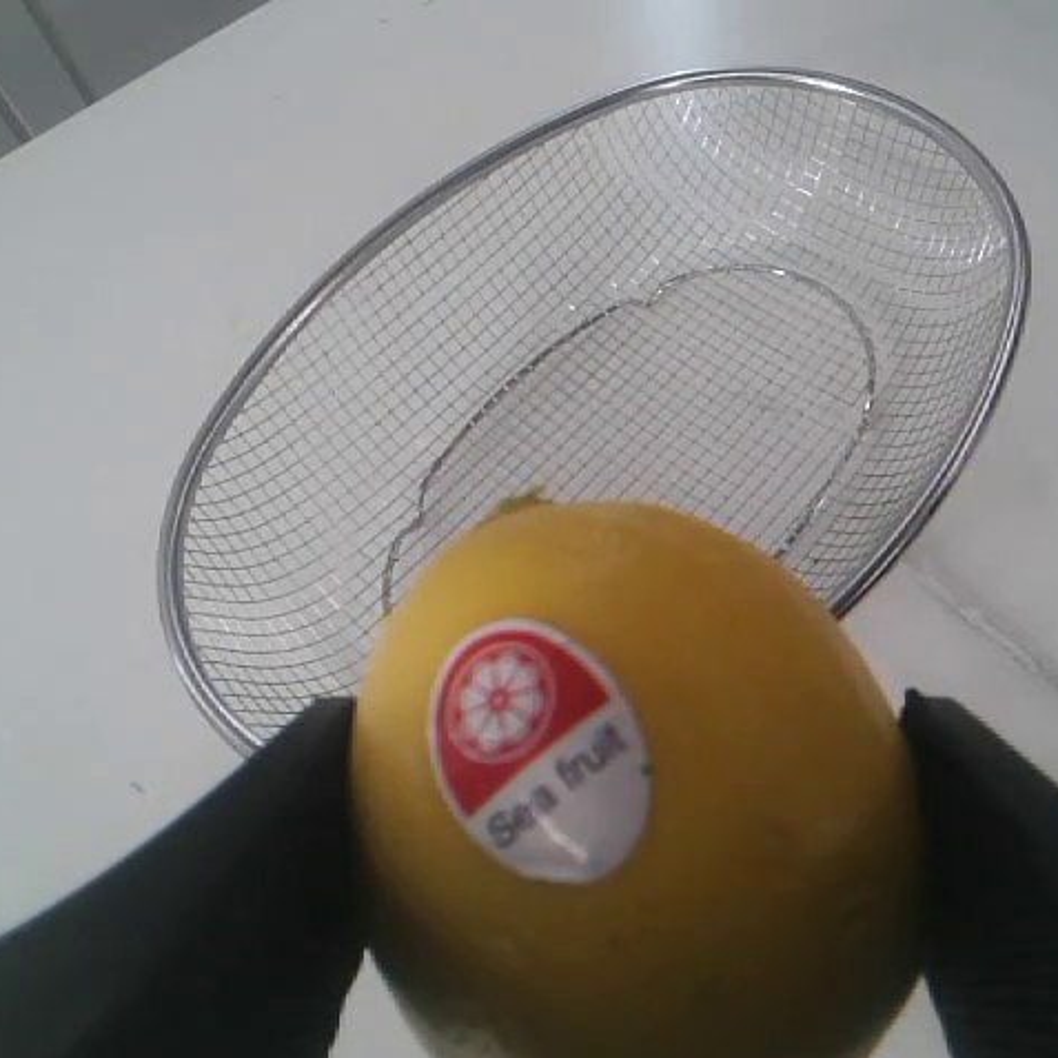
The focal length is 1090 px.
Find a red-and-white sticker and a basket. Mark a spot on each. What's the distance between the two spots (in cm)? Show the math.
Red-and-white sticker: at (540, 744), depth ≈ 9.2 cm
Basket: at (1016, 291), depth ≈ 33.3 cm
Offset in the image plane ≈ 15.1 cm
Depth offset = 33.3 - 9.2 = 24.1 cm
Straight-line distance = sqrt(offset in the image plane^2 + depth offset^2) = sqrt(15.1^2 + 24.1^2) = 28.4 cm
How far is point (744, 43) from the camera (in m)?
0.538
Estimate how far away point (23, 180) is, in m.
0.560
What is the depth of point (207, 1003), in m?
0.078
